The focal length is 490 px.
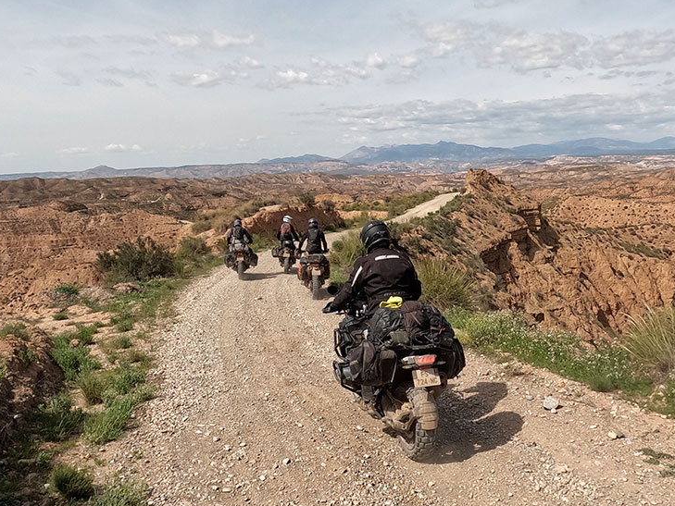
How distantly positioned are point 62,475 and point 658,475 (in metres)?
5.76

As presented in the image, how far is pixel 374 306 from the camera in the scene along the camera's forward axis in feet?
19.2

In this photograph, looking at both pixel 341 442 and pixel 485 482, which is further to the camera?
pixel 341 442

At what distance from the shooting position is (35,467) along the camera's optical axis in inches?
215

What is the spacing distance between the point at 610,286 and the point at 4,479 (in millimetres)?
34459

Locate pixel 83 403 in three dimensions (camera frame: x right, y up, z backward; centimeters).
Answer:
(-356, -214, -720)

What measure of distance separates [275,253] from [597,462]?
12.6 m

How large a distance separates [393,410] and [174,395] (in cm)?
366

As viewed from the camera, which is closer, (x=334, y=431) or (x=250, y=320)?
(x=334, y=431)

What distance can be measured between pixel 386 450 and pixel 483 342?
352 cm

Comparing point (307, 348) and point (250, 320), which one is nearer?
point (307, 348)

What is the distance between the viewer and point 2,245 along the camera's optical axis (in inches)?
1145

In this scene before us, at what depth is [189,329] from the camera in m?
11.1

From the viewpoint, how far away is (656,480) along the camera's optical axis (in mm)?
4374

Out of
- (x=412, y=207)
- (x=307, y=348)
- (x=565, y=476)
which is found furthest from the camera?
(x=412, y=207)

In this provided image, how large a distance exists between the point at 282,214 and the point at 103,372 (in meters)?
20.1

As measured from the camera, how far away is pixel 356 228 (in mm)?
27812

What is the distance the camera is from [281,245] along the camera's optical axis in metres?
16.4

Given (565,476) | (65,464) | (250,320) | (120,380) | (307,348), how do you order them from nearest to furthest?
(565,476) < (65,464) < (120,380) < (307,348) < (250,320)

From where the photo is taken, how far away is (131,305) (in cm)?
1332

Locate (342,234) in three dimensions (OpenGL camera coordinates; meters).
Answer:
(0.29, 0.95, -26.18)

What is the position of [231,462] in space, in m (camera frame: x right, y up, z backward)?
(-1.14, -2.29, -5.42)

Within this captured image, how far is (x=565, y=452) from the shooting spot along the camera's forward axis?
4999 millimetres
